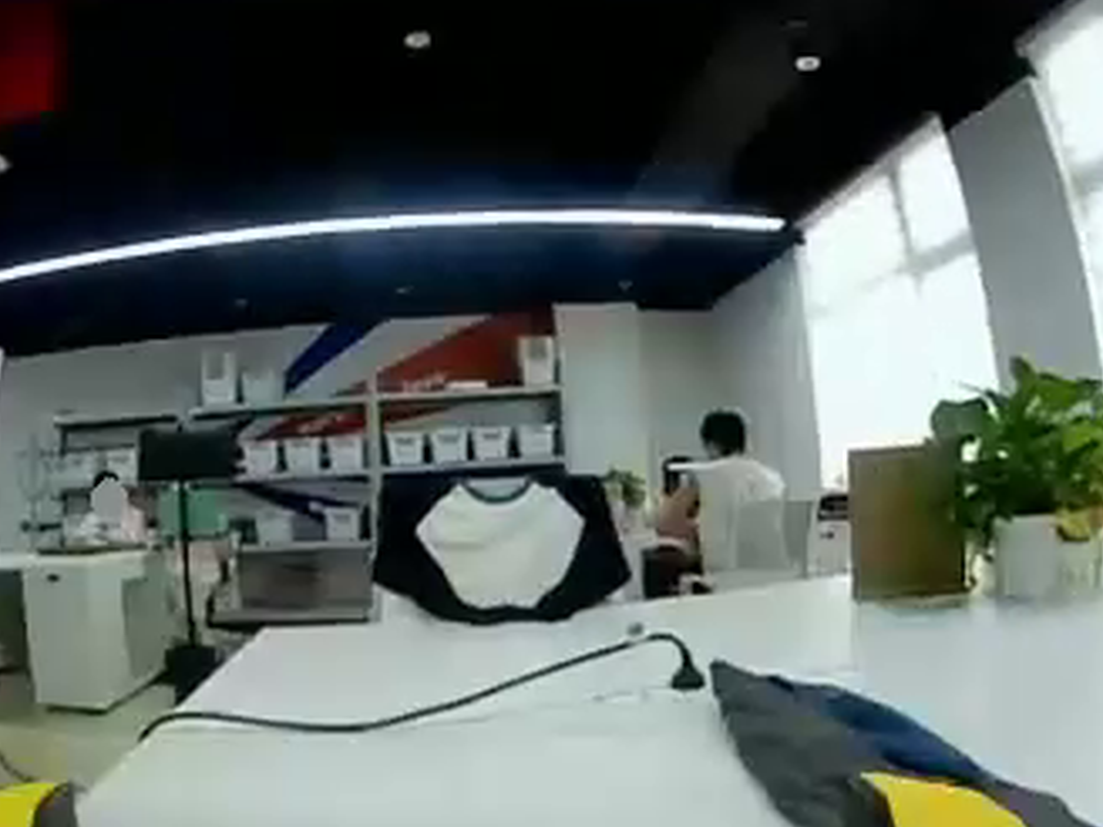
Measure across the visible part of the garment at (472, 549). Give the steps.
Actual size: about 46.1 cm
Edge pixels: (378, 549), (620, 549)
Apparent size = 620 - 378 = 242 px
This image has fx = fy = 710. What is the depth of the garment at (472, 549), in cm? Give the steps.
Distance from the camera = focal length * actual size / apparent size = 710 * 46.1 / 242 = 135.3 cm
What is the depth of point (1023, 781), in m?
0.32
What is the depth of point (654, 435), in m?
5.46
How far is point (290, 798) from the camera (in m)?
0.46
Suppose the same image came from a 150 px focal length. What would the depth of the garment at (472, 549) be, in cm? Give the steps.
Distance from the camera = focal length * actual size / apparent size = 150 * 46.1 / 242 = 28.6 cm
